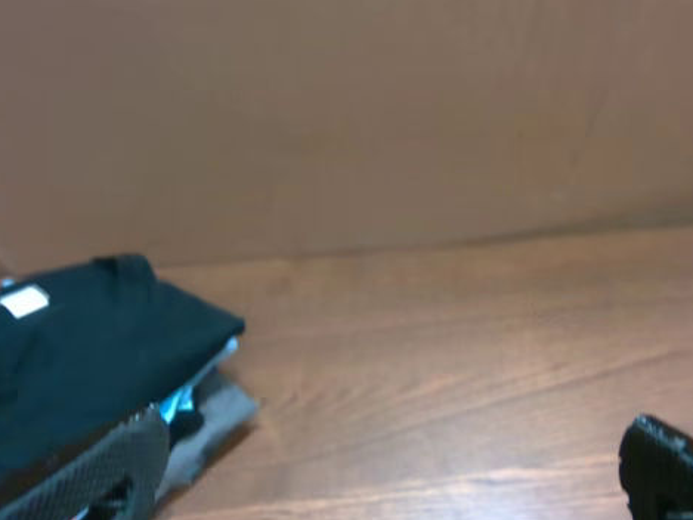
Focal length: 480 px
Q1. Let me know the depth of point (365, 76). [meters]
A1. 0.538m

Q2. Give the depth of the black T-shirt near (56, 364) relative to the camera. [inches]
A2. 16.4in

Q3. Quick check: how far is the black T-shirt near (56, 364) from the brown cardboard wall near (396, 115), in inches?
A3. 16.8in

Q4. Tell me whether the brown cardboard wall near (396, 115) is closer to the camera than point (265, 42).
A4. no

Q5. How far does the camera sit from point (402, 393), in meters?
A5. 0.556m

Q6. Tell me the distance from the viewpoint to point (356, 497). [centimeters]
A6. 46.9cm

